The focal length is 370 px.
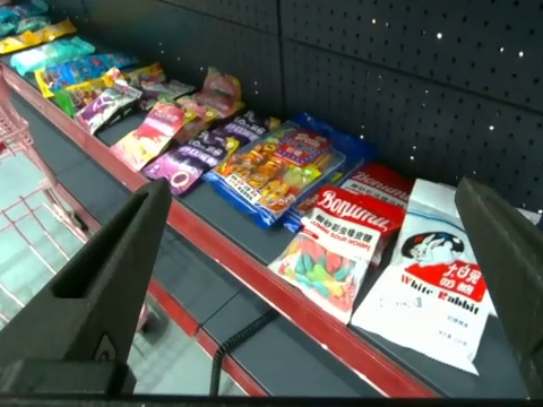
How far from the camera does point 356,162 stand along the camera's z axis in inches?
24.58

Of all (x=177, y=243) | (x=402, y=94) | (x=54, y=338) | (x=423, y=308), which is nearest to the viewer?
(x=54, y=338)

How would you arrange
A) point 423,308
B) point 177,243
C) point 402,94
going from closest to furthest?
1. point 423,308
2. point 402,94
3. point 177,243

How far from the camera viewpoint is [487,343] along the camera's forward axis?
1.342 ft

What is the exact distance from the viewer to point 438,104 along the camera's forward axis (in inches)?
20.53

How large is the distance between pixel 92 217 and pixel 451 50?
1.046 metres

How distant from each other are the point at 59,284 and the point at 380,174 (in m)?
0.584

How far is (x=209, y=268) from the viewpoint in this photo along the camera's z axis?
999 mm

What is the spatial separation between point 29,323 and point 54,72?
104.4cm

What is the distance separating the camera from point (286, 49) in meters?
0.664

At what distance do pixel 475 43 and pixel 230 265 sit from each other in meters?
0.432

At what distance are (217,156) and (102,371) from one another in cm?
62.1

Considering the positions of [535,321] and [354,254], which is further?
[354,254]

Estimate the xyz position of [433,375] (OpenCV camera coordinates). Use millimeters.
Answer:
(174, 185, 393)

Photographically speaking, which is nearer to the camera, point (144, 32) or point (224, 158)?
point (224, 158)

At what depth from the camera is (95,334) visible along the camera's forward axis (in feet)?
0.257

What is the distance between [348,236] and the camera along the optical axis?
486 millimetres

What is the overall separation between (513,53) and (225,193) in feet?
1.369

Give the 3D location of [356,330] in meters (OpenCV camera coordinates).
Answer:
(0.103, 0.153, 0.442)

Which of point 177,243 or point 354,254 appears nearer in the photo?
point 354,254

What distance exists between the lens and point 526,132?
460 mm

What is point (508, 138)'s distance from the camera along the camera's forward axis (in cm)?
47.9

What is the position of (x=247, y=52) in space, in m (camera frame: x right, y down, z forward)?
(-0.047, -0.300, 0.744)
